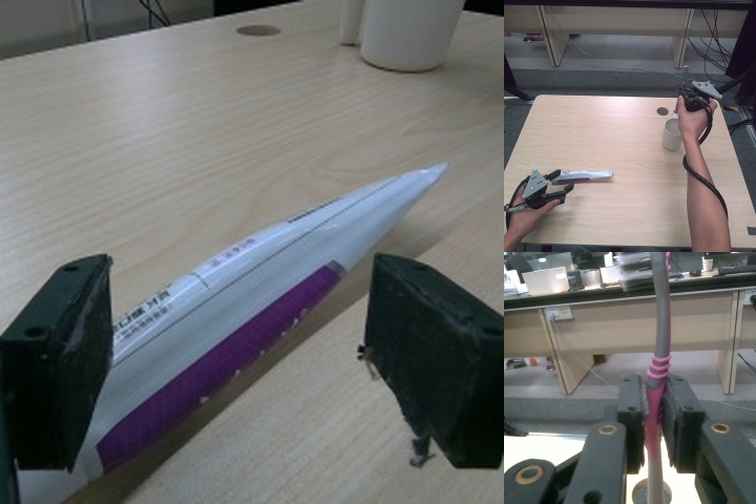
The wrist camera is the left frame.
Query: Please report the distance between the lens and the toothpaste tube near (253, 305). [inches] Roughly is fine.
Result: 6 in
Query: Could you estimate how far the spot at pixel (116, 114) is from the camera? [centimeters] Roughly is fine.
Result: 31 cm
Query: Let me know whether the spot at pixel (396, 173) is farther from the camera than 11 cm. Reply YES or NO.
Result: YES
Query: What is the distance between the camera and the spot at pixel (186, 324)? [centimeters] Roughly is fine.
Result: 13 cm
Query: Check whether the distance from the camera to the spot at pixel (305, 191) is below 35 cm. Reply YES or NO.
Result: YES
